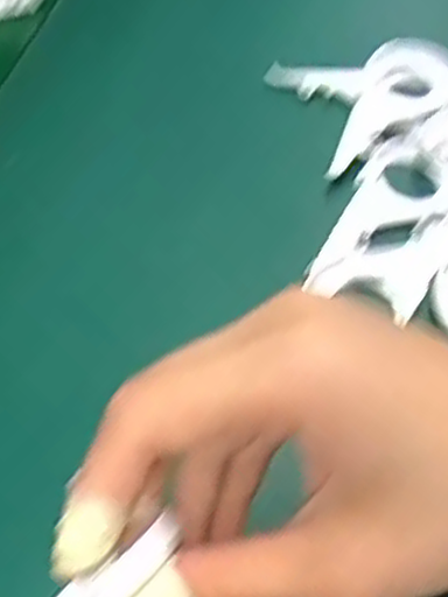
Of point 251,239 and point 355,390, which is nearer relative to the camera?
point 355,390

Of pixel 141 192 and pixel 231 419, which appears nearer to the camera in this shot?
pixel 231 419

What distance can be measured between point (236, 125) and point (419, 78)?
0.317ft

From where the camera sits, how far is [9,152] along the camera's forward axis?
0.418 meters

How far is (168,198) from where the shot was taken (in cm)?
40.2

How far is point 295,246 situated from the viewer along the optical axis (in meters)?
0.379

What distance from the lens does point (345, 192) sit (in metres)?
0.400

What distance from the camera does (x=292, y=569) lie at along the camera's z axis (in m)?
0.205

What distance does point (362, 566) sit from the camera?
0.662ft

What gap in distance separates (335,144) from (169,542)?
252 millimetres

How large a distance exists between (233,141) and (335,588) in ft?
0.880

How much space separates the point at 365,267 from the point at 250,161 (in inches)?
3.32

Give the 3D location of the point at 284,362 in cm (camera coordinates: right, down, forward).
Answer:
(1.4, 1.5, 19.8)

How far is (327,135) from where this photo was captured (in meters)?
0.421

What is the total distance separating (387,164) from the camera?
0.412 m

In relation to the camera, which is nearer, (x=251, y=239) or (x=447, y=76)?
(x=251, y=239)

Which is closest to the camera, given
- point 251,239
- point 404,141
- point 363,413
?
point 363,413

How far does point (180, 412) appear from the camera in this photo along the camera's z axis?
201 mm

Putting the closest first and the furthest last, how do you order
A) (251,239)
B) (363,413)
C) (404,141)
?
(363,413) → (251,239) → (404,141)

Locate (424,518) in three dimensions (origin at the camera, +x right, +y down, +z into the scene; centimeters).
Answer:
(4.7, 5.1, 20.0)

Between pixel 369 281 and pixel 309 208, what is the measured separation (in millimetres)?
47

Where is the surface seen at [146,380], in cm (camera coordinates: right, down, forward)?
(-1.8, 1.9, 20.6)
